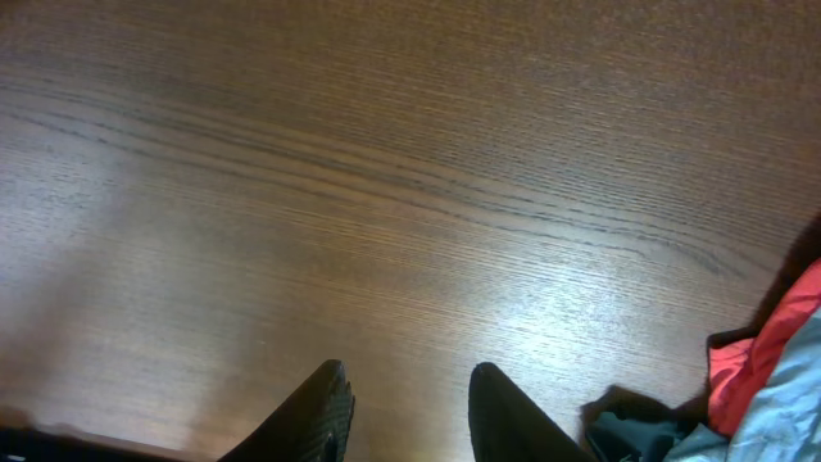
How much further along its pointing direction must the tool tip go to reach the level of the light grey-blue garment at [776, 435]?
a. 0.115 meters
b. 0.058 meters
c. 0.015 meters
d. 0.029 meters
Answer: a
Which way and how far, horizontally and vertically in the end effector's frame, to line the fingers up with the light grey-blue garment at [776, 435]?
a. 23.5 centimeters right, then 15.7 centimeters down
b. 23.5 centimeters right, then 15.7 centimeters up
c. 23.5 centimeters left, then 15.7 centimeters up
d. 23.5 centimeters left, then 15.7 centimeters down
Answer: a
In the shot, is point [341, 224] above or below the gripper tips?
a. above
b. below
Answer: a
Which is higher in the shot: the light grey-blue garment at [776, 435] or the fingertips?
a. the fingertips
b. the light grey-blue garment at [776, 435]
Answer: a
